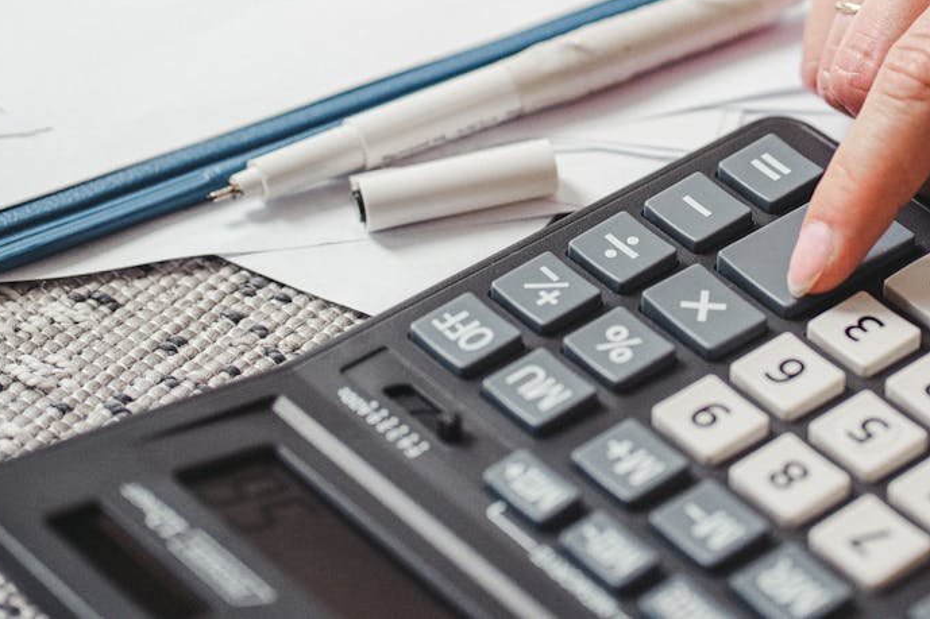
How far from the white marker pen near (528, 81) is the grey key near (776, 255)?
The actual distance between the grey key near (776, 255) and the white marker pen near (528, 81) is close to 6.5 cm.

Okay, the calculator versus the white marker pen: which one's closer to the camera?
For the calculator versus the white marker pen, closer to the camera is the calculator.

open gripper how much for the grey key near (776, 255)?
The grey key near (776, 255) is roughly 1.5 cm across.

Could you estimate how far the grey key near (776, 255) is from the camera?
From where the picture was taken, the grey key near (776, 255) is about 41.3 cm away.

